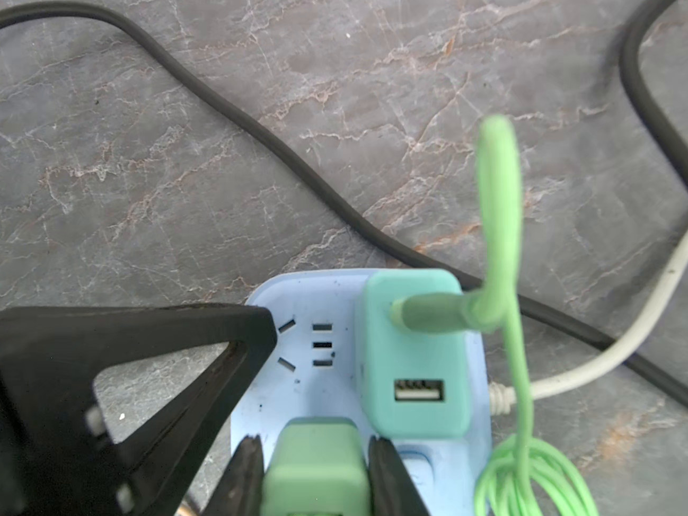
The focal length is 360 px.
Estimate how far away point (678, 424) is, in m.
0.150
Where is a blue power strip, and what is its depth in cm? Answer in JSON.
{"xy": [301, 383], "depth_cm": 13.8}
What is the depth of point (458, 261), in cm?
16.9
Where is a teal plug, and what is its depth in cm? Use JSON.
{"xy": [415, 354], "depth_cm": 9.1}
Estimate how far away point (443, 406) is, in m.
0.089
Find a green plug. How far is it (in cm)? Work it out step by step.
Location: (313, 492)
Opposite edges: (262, 495), (370, 495)
Size in pixels = 370 - 262 = 108 px
Actual size ~ 2.3 cm
Distance = focal length * actual size / size in pixels = 360 * 2.3 / 108 = 7.7 cm
